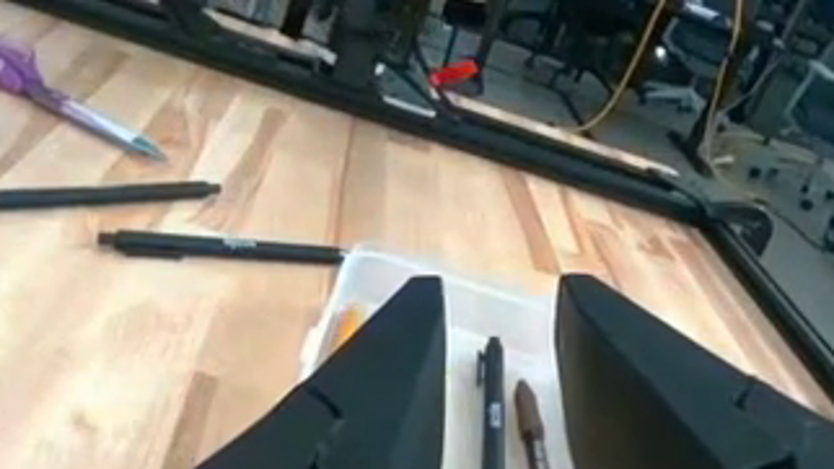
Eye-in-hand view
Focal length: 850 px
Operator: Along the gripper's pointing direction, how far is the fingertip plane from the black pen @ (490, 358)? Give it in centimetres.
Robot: Roughly 29cm.
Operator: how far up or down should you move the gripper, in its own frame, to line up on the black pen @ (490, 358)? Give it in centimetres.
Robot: Down: 19cm.
